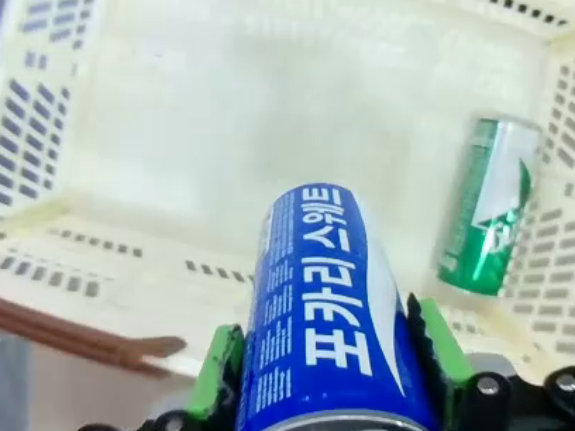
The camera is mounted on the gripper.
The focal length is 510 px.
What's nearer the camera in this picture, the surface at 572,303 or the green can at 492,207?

The surface at 572,303.

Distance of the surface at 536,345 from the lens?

12.0 in.

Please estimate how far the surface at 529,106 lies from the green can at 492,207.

4.1 in.

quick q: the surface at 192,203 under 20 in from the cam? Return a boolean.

True

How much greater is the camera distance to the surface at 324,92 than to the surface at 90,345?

7.0 in.

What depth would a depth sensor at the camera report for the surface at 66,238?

13.3 in.

